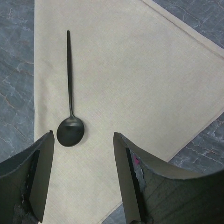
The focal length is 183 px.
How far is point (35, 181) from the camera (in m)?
0.094
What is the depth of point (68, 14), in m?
0.333
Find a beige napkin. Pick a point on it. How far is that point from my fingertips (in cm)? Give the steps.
Where the fingertips would meet: pixel (83, 138), depth ≈ 14.9 cm
Beige napkin: pixel (138, 84), depth ≈ 29.7 cm
Forward = object depth - fingertip depth = 29.7 - 14.9 = 14.8 cm
Right of the fingertips ≈ 8.7 cm
Down from the fingertips ≈ -6.7 cm
Total distance = √(forward² + right² + down²) = √(14.8² + 8.7² + (-6.7)²) = 18.4 cm
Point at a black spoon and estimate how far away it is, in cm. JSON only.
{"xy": [70, 93], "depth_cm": 32.5}
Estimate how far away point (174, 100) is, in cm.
28.1
